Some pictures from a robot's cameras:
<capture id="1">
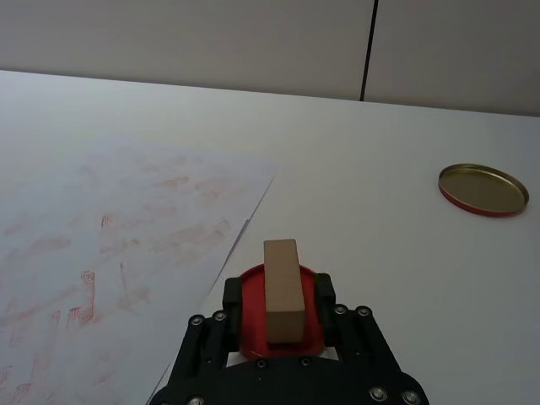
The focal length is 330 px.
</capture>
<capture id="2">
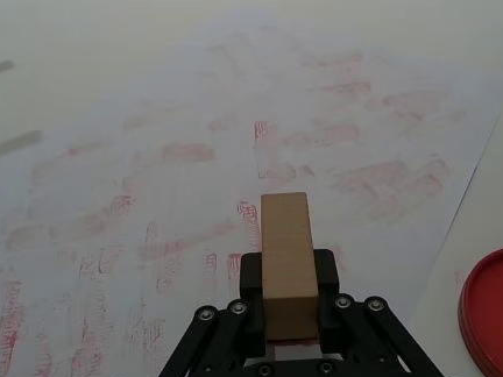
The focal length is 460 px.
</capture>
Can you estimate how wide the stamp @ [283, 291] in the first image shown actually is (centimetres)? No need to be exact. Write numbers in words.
two centimetres
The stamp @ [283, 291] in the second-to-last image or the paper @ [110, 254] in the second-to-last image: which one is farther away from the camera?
the paper
